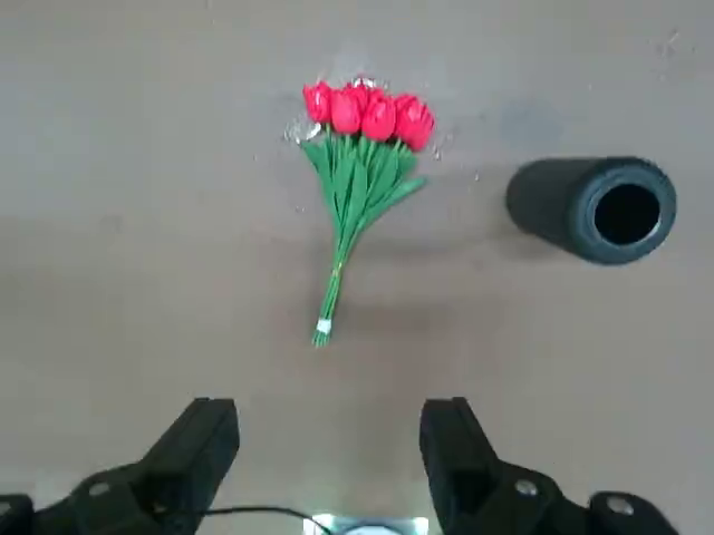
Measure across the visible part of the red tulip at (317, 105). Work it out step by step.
Actual size ≈ 4.3 cm
Opposite edges: (317, 84), (317, 122)
Size in the image = 122 − 84 = 38 px
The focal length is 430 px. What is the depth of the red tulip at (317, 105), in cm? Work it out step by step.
Depth = focal length × actual size ÷ size in the image = 430 × 4.3 ÷ 38 = 48.7 cm
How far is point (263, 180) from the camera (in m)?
0.56
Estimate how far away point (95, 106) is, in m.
0.54
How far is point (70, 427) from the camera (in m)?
0.66
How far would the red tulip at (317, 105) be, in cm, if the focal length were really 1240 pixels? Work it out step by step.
Depth = focal length × actual size ÷ size in the image = 1240 × 4.3 ÷ 38 = 140.3 cm
